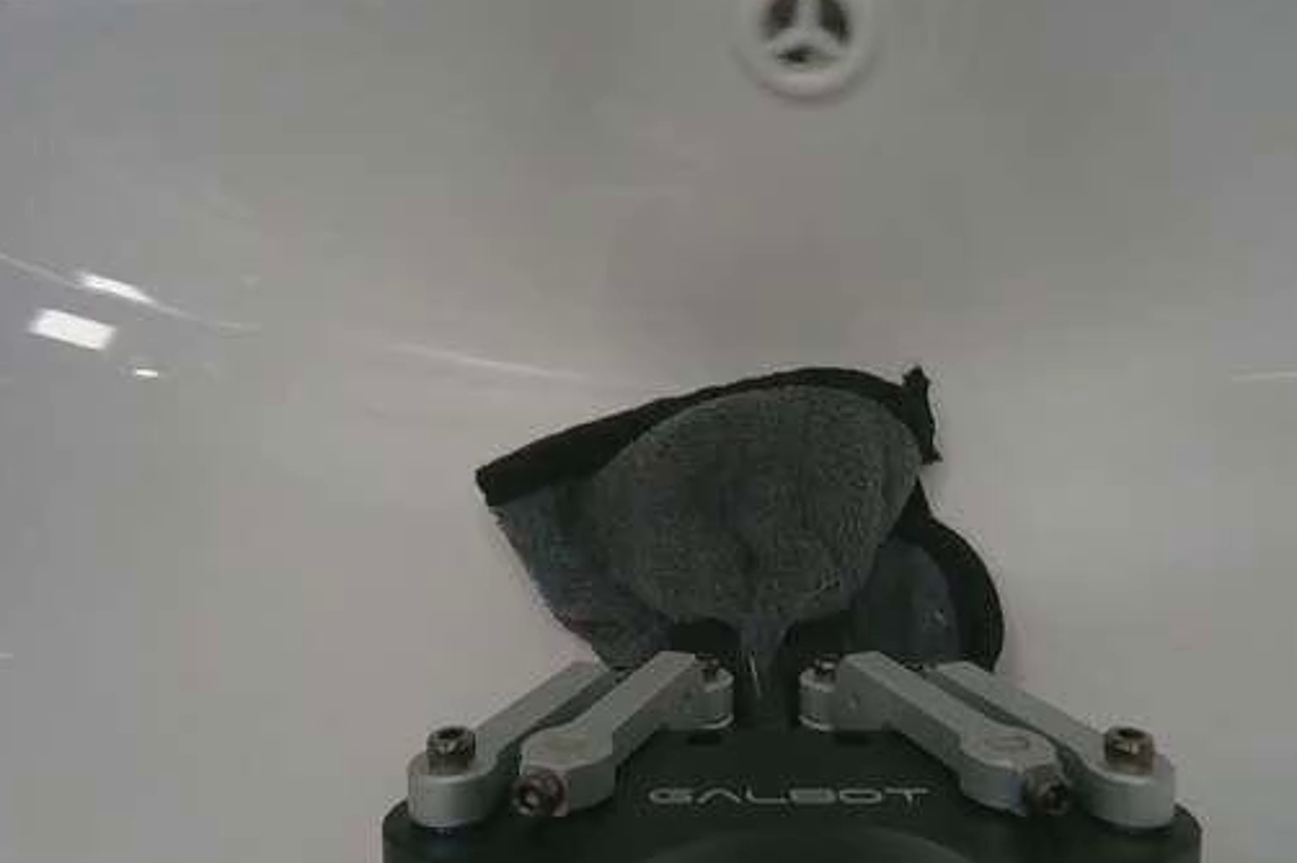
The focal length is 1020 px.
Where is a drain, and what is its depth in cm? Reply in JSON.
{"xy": [804, 21], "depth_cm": 20.3}
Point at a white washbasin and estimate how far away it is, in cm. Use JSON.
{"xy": [350, 130], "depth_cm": 23.7}
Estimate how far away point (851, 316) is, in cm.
23.2
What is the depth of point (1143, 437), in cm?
21.9
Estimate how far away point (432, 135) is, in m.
0.233
